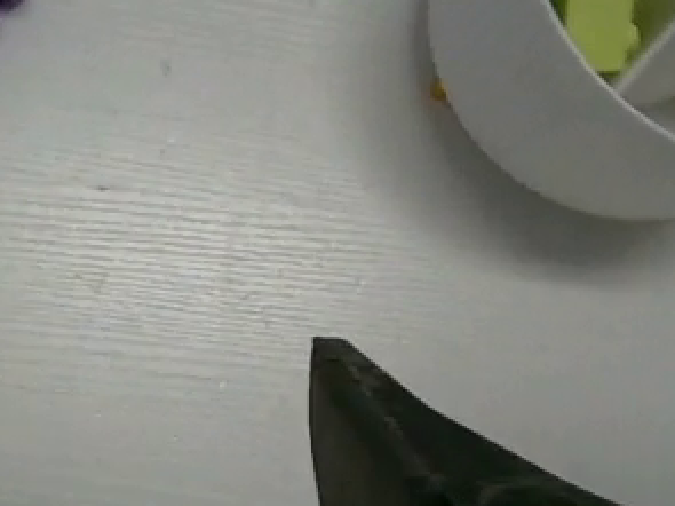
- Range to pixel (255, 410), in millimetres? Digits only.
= 316
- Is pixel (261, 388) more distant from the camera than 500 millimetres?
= no
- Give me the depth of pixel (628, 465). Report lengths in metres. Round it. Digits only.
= 0.35
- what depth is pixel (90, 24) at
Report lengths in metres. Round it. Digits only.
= 0.32
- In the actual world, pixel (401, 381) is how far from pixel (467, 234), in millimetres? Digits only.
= 62
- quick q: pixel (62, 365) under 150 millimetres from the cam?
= no
